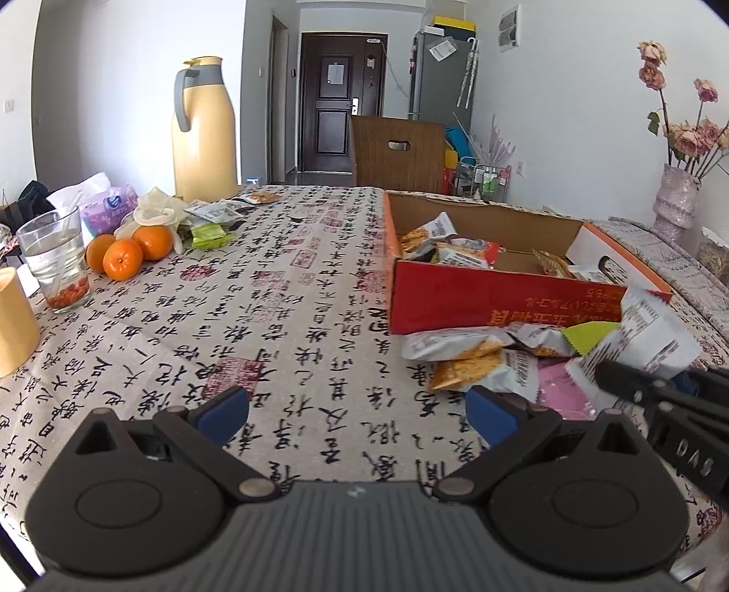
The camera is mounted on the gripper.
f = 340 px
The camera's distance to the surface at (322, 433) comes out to 8 inches.
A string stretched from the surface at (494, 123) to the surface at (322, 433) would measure 105 inches.
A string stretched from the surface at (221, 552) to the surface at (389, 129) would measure 53 inches.
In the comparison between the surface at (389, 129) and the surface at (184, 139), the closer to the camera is the surface at (184, 139).
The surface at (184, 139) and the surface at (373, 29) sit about 179 inches from each other.
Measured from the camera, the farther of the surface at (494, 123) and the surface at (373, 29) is the surface at (373, 29).
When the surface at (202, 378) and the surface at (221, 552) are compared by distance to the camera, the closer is the surface at (221, 552).
